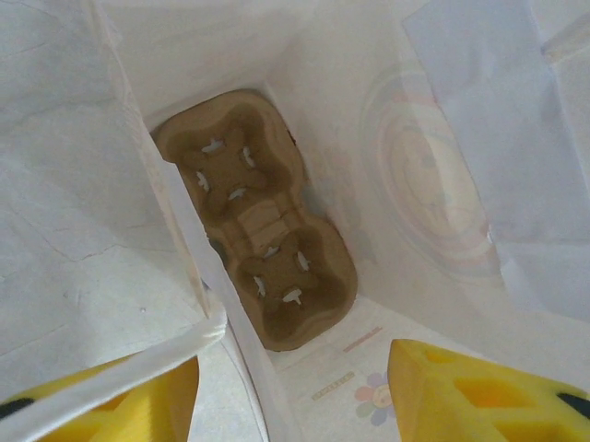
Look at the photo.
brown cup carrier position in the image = (253, 239)
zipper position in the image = zipper not visible
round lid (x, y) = can't see any round lid
